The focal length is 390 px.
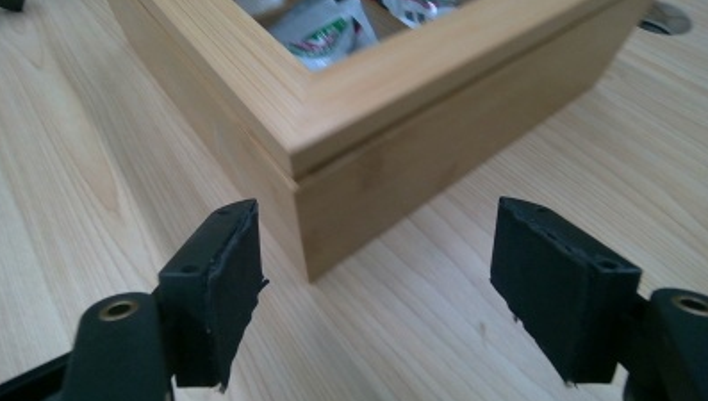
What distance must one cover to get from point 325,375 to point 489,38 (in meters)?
0.14

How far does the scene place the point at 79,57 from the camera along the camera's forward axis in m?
0.26

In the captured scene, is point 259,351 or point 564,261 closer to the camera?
point 564,261

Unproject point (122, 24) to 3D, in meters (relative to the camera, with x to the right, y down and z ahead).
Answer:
(-0.152, -0.116, 0.247)

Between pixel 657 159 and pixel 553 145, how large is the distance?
0.189 feet

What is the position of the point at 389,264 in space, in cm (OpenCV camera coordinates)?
(1.6, 3.0, 18.2)

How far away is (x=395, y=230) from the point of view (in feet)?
0.63

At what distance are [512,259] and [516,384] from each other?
0.09 meters

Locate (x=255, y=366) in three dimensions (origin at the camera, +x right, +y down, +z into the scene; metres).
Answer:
(-0.039, 0.067, 0.155)

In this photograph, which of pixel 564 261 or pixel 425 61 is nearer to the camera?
pixel 564 261

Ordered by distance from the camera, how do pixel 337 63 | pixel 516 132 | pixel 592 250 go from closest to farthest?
pixel 592 250 < pixel 337 63 < pixel 516 132

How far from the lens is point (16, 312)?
0.536ft

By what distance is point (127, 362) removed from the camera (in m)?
0.05

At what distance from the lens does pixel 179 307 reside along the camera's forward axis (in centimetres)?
6.4

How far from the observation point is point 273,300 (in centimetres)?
17.0

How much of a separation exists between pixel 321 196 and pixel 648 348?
0.09 m

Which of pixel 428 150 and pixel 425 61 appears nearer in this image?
pixel 425 61

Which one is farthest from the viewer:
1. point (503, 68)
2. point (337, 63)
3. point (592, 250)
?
point (503, 68)

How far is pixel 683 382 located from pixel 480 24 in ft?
0.41

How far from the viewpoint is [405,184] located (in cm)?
16.6

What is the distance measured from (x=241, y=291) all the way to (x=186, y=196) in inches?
5.38

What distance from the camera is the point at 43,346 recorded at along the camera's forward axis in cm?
15.6

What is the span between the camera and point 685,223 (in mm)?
200
